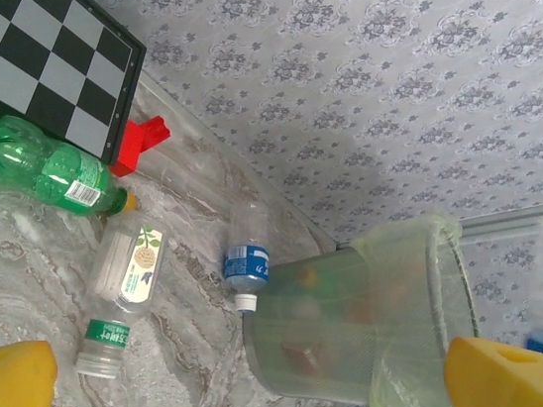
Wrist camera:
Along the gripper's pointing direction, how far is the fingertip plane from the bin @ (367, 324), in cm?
29.7 cm
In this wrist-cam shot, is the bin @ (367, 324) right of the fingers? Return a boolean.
true
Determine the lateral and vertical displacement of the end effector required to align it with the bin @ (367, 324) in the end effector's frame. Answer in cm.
right by 14.5 cm, down by 24.7 cm
